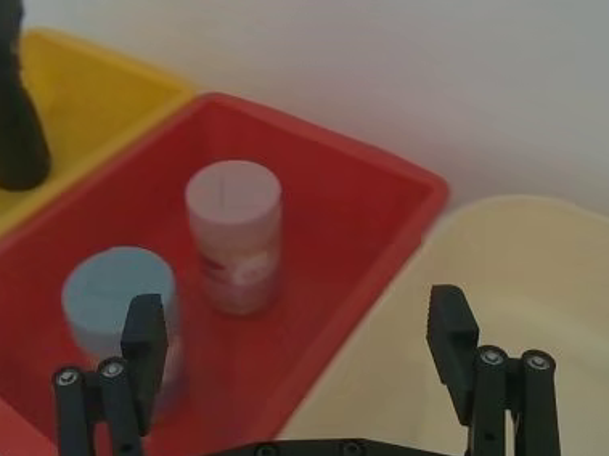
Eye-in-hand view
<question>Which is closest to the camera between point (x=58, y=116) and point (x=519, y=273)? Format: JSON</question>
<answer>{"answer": "point (x=519, y=273)"}</answer>
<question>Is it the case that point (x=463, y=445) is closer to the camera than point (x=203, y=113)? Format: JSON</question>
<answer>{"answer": true}</answer>
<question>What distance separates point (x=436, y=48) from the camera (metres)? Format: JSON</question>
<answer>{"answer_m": 0.338}</answer>
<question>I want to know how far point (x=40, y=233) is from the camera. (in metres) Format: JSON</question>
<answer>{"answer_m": 0.326}</answer>
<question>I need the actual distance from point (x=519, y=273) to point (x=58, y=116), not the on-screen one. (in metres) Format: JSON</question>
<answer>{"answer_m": 0.354}</answer>
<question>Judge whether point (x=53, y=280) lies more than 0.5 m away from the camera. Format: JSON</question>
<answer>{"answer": false}</answer>
